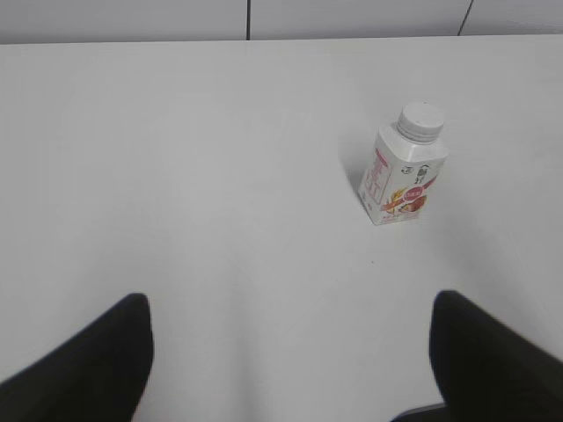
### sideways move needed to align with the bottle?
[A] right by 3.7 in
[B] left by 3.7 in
A

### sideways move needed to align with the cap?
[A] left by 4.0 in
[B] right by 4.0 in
B

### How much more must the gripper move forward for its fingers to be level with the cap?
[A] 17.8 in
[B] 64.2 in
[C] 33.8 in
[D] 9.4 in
D

